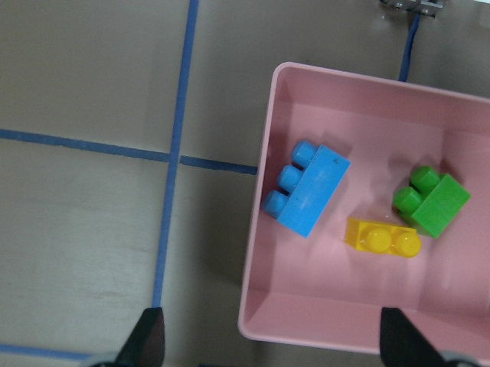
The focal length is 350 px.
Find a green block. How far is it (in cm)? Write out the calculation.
Position in the image: (429, 204)
Opposite edges: (411, 185), (452, 219)
Span in pixels = √((452 - 411)² + (219 - 185)²) = 53 px
True span ≈ 5.6 cm
Depth = focal length · true span / span in pixels = 350 · 5.6 / 53 = 37.0 cm
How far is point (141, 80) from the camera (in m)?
0.39
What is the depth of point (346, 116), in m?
0.40
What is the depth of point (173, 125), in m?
0.39
